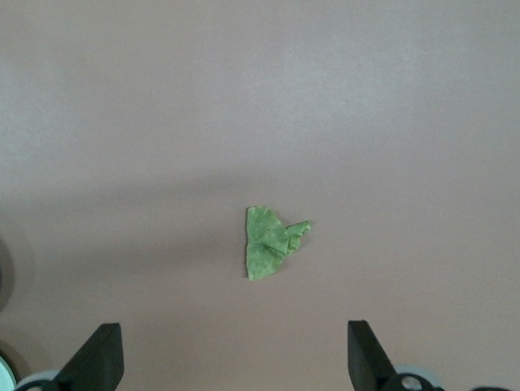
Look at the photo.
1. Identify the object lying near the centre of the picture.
A piece of lettuce or similar leaf
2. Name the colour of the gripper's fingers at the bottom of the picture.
Black
3. Right or left: which way to slide the gripper toward the green lettuce at (269,241)?
right
4. Need depth of the green lettuce at (269,241) from the camera.
23.8 in
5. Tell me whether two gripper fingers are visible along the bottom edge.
Yes, two gripper fingers are visible along the bottom edge.
